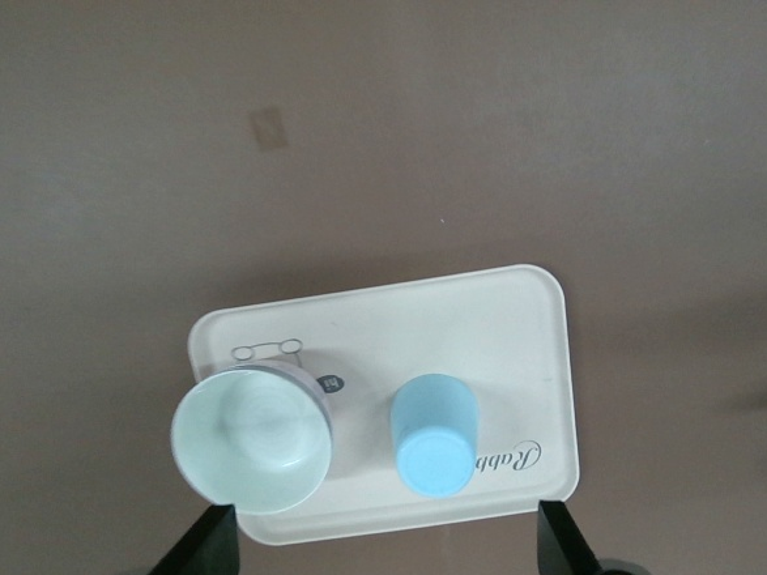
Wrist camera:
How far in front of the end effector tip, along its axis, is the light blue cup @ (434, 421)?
189mm.

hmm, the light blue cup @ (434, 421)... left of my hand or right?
Right.

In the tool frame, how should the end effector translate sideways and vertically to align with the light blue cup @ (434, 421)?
19mm to the right, 26mm down.

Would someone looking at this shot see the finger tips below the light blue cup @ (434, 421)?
Yes.

